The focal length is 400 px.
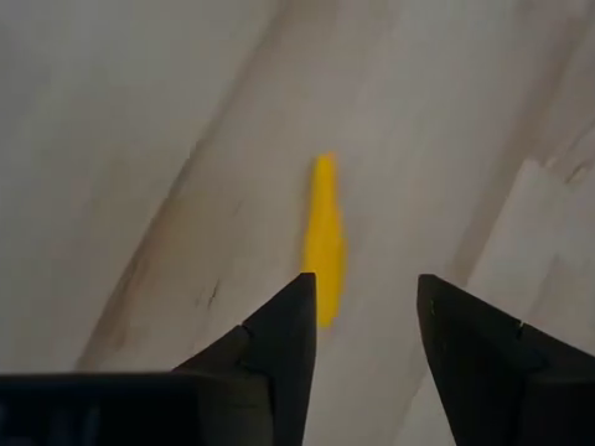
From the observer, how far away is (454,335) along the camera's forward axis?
3.11 inches

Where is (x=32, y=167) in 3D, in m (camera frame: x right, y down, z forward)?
(-0.083, -0.017, 0.134)

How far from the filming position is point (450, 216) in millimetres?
183

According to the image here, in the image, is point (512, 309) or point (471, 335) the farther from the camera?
point (512, 309)

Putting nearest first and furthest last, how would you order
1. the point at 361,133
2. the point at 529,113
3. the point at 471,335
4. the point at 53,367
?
1. the point at 471,335
2. the point at 53,367
3. the point at 361,133
4. the point at 529,113

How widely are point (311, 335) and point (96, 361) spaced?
0.092 metres

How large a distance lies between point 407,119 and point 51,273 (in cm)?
14.7

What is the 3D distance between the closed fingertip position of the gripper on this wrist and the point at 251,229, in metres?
0.063

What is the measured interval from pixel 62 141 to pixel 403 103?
12.9 centimetres

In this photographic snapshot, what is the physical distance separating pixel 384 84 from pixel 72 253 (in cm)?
13.4

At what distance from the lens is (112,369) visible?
5.67 inches

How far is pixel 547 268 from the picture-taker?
204 mm

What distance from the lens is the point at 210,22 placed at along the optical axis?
5.78 inches

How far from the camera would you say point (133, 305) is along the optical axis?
14.5 centimetres

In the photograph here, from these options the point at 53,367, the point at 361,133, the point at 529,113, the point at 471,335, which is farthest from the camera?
the point at 529,113

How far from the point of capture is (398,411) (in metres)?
0.181

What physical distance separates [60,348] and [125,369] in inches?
0.86

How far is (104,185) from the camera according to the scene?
0.140m

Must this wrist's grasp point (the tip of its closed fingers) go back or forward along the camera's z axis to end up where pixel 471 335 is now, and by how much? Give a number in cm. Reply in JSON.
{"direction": "back", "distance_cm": 3.7}

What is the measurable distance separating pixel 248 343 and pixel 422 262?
13.0cm

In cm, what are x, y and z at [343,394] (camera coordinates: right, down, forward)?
(2.0, 7.4, 17.2)

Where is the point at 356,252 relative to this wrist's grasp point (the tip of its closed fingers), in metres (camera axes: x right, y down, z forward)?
(0.006, -0.008, 0.061)

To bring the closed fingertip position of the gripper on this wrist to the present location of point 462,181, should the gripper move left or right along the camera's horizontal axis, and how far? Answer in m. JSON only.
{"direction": "right", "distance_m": 0.059}

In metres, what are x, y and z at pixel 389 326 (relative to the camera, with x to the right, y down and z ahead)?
(0.042, 0.046, 0.177)

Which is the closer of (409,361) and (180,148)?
(180,148)

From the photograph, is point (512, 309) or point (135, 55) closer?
point (135, 55)

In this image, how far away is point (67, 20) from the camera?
134mm
